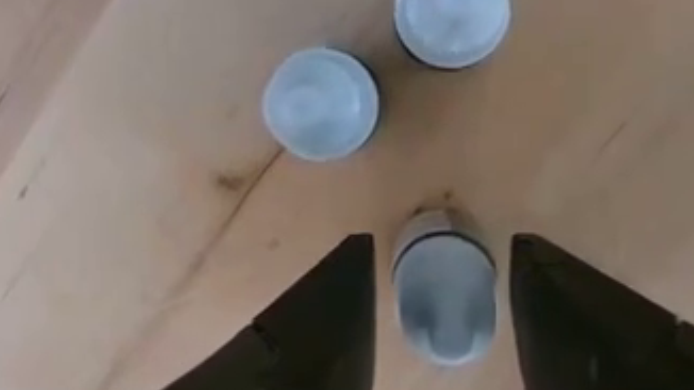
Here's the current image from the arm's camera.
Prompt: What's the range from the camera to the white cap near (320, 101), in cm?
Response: Around 9.7 centimeters.

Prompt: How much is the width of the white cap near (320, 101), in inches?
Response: Around 0.7 inches.

